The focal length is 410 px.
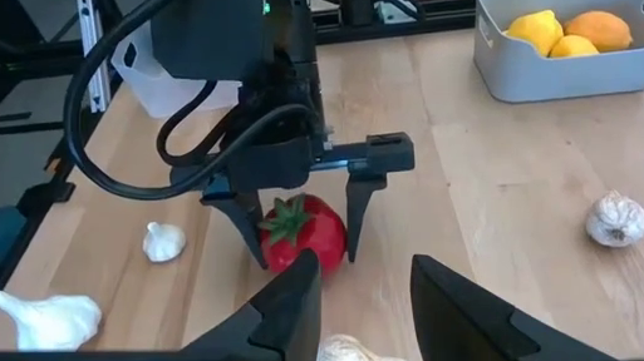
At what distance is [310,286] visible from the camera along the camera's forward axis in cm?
8.3

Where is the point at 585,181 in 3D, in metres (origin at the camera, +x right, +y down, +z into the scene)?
(0.248, 0.001, 0.374)

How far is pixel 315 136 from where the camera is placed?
0.267 m

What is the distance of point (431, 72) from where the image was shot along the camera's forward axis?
53.3 centimetres

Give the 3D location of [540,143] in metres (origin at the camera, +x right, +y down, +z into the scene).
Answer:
(0.227, -0.038, 0.417)

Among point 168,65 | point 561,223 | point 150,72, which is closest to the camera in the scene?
point 168,65

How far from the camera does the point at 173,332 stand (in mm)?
321

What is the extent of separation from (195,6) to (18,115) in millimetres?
2675

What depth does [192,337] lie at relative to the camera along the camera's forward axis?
1.038 feet

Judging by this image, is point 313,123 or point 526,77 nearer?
point 313,123

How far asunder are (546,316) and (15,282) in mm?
459

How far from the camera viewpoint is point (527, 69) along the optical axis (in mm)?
428

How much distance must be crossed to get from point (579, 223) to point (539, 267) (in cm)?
6.3

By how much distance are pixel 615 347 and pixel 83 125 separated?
619mm

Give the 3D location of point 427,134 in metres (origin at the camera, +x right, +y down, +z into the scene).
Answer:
(0.116, -0.050, 0.447)

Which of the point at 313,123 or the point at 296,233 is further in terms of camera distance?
the point at 296,233

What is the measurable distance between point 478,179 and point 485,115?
10.3cm

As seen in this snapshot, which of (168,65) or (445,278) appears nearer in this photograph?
(445,278)

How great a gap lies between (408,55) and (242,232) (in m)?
0.376

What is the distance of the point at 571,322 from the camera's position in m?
0.285

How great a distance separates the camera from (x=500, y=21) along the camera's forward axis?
20.44 inches

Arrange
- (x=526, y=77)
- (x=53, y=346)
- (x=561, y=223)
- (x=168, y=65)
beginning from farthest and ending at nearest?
1. (x=526, y=77)
2. (x=561, y=223)
3. (x=53, y=346)
4. (x=168, y=65)

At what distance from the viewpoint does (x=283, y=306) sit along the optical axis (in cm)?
7.2
